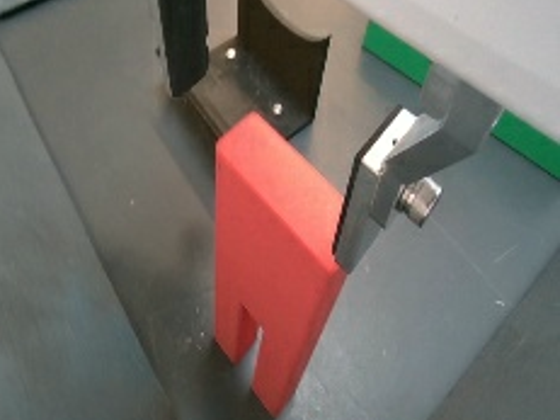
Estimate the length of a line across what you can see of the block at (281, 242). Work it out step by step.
Actual span ~ 14.4 cm
Edge pixels: (281, 137), (281, 411)
Apparent span = 411 - 137 = 274 px
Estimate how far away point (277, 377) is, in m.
0.222
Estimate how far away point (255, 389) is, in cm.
26.2
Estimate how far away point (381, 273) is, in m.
0.310
